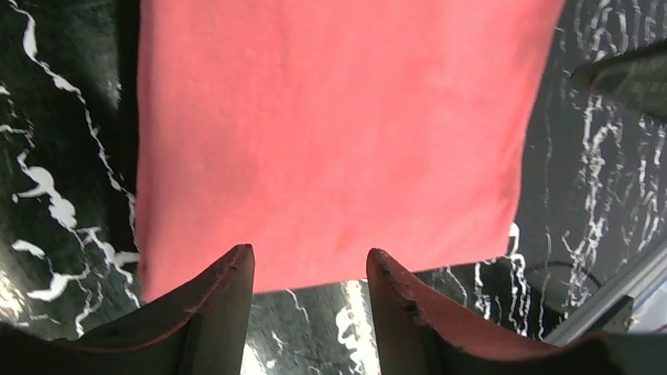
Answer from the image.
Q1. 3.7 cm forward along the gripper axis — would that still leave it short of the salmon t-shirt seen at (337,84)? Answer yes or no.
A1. Yes

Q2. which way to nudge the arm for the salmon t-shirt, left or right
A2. Right

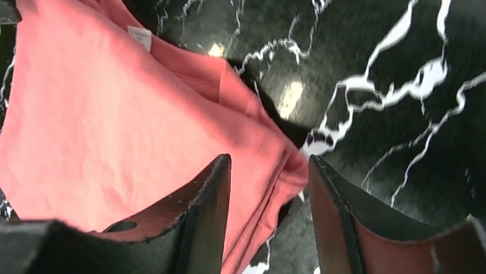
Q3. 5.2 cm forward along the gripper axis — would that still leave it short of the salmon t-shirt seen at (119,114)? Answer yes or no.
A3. Yes

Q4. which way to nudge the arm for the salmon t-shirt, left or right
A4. Left

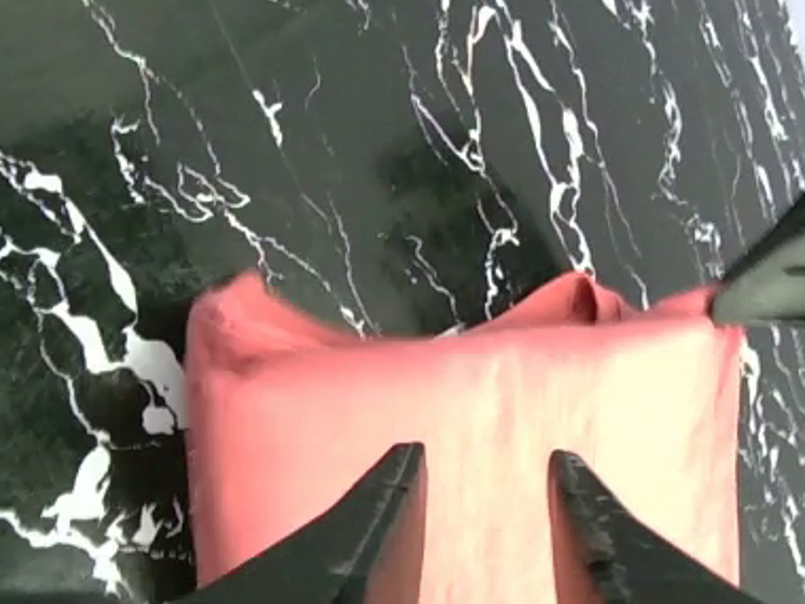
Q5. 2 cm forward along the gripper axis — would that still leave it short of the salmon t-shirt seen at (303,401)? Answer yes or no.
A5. Yes

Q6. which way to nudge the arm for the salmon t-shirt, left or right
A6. Left

